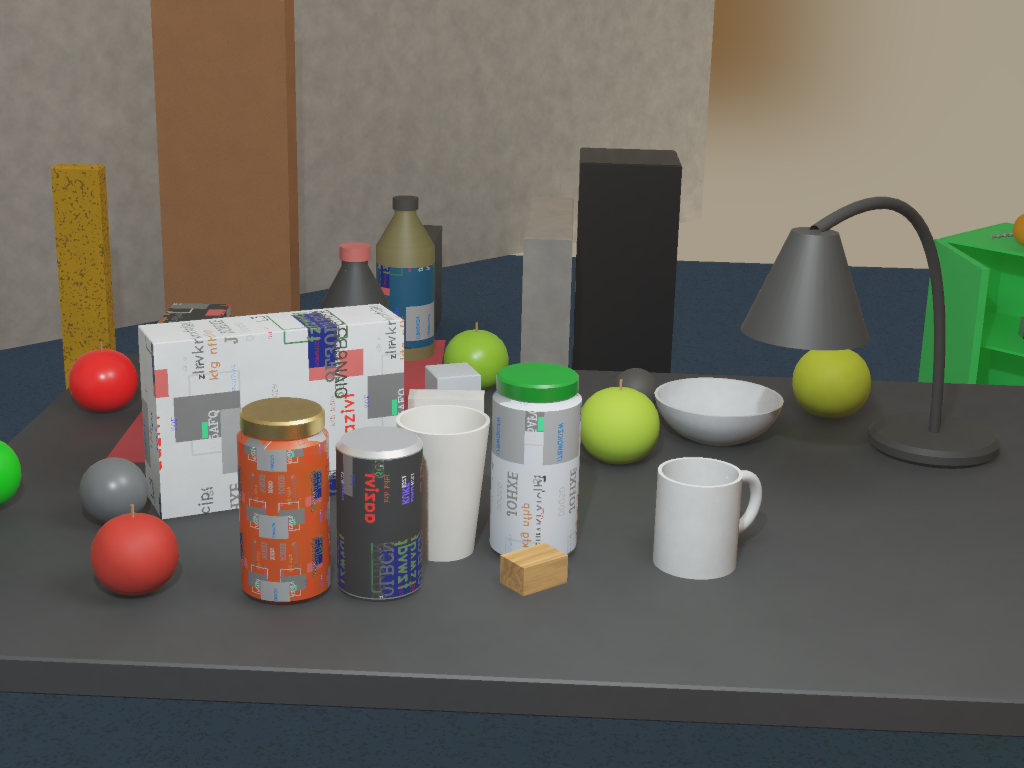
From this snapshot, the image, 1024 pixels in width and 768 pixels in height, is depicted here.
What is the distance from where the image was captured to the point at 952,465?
4.720ft

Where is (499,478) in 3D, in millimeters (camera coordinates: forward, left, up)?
(1196, 10, -76)

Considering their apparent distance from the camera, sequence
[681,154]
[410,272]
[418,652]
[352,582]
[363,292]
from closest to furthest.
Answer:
[418,652] → [352,582] → [363,292] → [410,272] → [681,154]

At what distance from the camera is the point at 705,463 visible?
122.7cm

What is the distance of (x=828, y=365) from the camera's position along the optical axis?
5.072ft

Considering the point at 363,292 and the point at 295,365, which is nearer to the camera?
the point at 295,365

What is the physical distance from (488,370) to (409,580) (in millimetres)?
507

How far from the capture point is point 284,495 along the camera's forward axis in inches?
43.06

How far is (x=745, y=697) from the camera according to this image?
3.354ft

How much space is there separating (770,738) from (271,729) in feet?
2.794

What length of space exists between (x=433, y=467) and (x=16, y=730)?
64.07 inches

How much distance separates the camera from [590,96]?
246.10 inches

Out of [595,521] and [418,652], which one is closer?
[418,652]

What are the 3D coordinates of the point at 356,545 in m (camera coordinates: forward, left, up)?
(1.121, 0.117, -0.122)

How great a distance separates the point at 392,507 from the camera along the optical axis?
1111 mm

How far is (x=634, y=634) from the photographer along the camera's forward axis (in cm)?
109.4

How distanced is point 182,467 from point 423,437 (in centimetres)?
23.7
